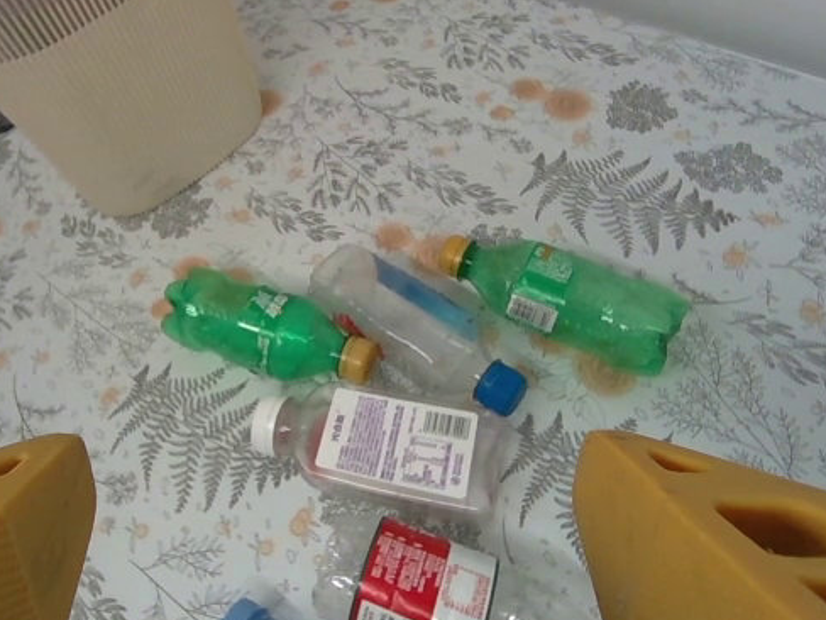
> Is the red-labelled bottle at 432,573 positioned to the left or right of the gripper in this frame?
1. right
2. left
1. right
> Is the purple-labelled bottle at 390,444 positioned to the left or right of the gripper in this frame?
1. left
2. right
2. right
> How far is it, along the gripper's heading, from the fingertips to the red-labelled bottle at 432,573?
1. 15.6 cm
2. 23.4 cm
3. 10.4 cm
1. 15.6 cm
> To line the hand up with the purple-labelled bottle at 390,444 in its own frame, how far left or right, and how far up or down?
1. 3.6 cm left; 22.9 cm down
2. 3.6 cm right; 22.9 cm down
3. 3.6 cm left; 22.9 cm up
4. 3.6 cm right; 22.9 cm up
2. 3.6 cm right; 22.9 cm down
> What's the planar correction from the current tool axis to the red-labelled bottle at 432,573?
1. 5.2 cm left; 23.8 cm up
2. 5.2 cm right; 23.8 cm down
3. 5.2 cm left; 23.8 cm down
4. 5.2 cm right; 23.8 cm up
2. 5.2 cm right; 23.8 cm down
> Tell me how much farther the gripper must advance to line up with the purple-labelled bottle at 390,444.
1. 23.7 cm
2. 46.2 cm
1. 23.7 cm
